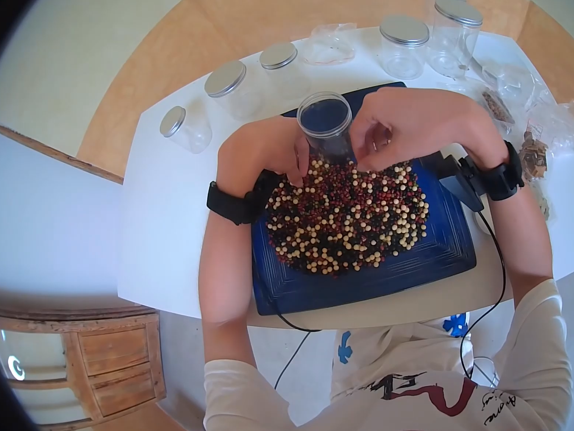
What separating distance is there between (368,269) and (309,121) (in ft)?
0.692

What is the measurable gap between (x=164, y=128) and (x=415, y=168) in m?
0.436

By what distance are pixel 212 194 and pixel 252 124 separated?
8.6 centimetres

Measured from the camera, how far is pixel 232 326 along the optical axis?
27.8cm

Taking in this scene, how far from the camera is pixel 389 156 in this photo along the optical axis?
18.7 cm

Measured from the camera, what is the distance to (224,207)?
227 mm

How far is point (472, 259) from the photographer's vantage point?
216 mm

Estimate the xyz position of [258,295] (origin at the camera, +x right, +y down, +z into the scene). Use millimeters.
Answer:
(-43, 115, 312)

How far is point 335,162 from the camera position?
1.029 ft

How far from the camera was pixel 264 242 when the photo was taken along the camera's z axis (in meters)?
0.330

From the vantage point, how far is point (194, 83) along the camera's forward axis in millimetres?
544

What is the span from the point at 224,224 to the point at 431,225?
25.9 cm

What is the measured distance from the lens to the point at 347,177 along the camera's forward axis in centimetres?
30.2

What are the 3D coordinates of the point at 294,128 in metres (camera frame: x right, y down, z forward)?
(0.007, -0.103, 0.256)

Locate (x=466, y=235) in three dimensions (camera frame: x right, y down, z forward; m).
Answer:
(0.230, 0.026, 0.224)

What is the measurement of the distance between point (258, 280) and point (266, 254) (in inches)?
1.53

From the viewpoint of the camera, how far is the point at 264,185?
270 millimetres

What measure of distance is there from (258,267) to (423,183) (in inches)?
10.32
